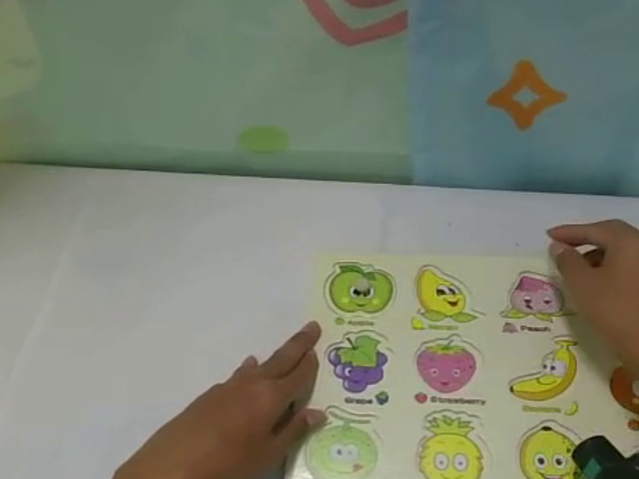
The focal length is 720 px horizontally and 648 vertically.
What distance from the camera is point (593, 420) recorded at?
1.638 ft

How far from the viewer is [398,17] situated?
1.716 ft

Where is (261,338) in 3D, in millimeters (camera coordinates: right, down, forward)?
(-45, 86, 570)

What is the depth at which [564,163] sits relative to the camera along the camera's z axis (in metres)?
0.634

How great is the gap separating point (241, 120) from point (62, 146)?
0.536ft

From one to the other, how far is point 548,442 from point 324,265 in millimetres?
231

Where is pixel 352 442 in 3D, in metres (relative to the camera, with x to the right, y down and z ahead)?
(0.024, 0.158, 0.508)

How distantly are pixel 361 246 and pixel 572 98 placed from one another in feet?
0.718

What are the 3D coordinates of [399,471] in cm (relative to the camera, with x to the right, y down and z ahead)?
(5.5, 17.6, 49.2)

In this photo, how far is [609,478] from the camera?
0.433 meters

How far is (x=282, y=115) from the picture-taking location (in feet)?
2.066

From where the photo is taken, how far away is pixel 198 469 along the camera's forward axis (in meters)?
0.426

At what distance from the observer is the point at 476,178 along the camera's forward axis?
0.664 m

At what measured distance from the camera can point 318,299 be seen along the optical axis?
1.912 feet

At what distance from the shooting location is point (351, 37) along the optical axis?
0.543 m

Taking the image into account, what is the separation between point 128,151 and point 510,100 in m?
0.341
